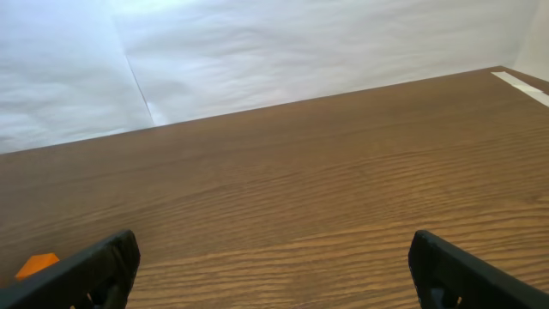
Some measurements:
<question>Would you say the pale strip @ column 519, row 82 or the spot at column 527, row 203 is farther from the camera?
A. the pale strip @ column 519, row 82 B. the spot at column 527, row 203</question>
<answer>A. the pale strip @ column 519, row 82</answer>
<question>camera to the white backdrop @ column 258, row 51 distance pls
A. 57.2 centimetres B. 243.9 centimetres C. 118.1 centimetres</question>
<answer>A. 57.2 centimetres</answer>
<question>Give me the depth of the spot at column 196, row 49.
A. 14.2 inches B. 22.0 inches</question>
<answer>B. 22.0 inches</answer>
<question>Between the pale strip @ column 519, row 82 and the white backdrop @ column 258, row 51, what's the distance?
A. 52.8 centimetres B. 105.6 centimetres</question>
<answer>A. 52.8 centimetres</answer>
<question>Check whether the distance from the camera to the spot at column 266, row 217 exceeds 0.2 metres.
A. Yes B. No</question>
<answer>A. Yes</answer>
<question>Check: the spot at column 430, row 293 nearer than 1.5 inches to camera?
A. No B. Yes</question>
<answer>A. No</answer>
